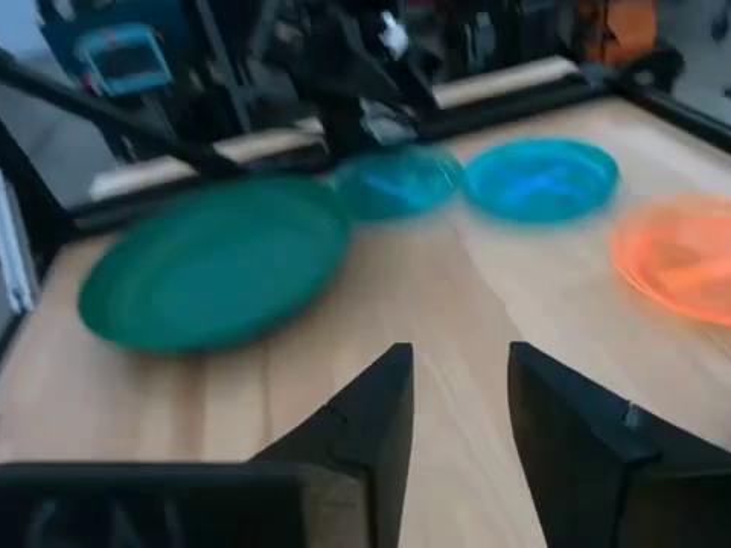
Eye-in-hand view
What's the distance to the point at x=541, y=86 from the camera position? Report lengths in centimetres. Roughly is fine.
Around 67cm
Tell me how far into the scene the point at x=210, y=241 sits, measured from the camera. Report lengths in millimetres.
Around 528mm
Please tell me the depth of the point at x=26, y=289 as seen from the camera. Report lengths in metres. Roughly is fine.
Around 0.53m
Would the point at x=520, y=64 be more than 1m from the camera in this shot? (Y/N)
Y
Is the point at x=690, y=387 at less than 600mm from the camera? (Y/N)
Y
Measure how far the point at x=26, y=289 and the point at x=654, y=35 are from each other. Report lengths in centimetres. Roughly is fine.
Around 343cm
